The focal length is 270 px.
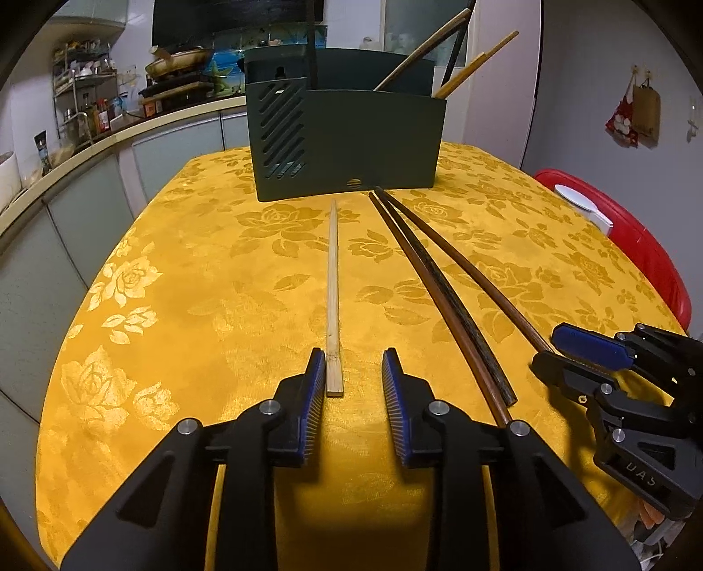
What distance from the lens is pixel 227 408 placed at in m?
0.110

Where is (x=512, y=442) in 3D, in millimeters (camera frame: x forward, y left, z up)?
(59, -46, -43)

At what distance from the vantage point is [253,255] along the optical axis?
0.195m

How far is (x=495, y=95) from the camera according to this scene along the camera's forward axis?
60.8 centimetres

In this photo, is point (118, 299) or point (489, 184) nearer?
point (118, 299)

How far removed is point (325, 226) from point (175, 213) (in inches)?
7.33

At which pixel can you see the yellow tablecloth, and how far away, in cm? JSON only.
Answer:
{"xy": [198, 286], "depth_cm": 16.9}

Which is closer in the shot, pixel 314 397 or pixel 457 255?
pixel 314 397

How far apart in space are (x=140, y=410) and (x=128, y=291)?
0.111 metres

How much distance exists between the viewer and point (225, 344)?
0.137 m

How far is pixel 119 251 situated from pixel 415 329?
287 millimetres

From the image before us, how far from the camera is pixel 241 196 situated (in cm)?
27.7

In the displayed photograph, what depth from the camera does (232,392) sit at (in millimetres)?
116

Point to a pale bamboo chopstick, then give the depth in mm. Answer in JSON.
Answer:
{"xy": [333, 290], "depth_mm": 168}

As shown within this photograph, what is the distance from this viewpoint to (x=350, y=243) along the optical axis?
0.209m

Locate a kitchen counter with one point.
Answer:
[88,141]

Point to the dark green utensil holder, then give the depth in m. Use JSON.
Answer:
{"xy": [347, 141], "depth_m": 0.241}

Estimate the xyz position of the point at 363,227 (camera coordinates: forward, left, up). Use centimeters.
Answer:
(22.7, -1.1, 5.5)

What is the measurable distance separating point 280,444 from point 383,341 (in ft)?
0.285

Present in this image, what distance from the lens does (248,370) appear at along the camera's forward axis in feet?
0.414

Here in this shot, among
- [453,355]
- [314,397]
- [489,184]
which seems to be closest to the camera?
[314,397]
